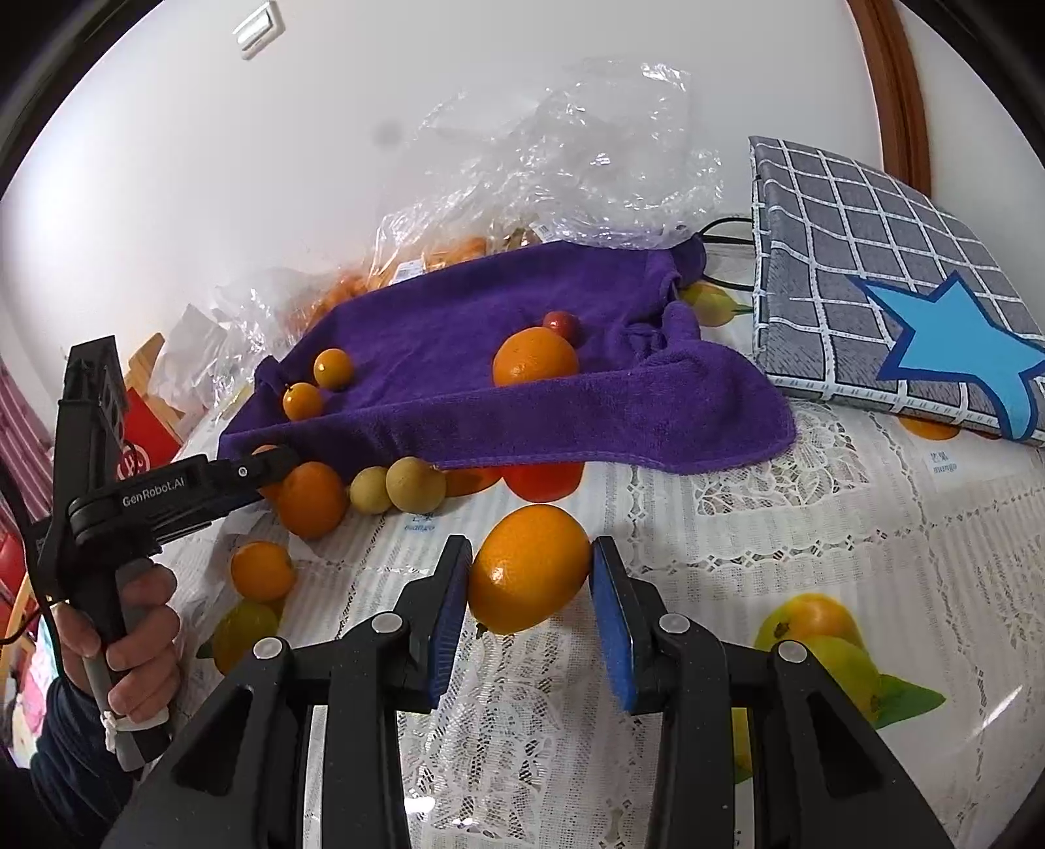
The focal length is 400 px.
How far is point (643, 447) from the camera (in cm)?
16.0
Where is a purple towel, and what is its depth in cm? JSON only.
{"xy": [654, 396], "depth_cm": 14.9}
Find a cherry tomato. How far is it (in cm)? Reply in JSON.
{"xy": [546, 482], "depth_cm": 17.8}
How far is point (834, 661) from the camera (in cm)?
8.5
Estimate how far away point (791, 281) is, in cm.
20.0
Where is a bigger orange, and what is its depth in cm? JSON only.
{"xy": [531, 354], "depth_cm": 18.4}
